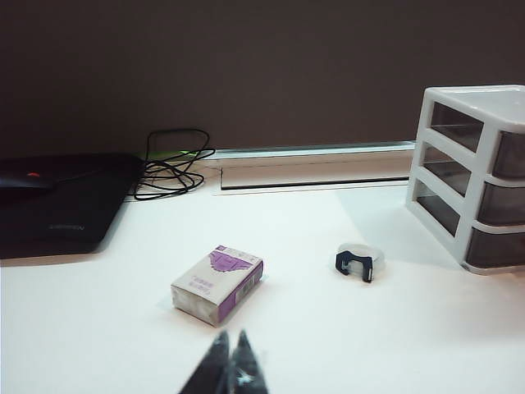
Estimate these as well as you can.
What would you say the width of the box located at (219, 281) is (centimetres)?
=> 5.4 centimetres
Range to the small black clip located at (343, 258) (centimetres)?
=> 38.0 centimetres
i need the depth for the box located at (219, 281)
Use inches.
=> 13.0 inches
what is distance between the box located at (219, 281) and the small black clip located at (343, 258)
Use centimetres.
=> 13.0 centimetres
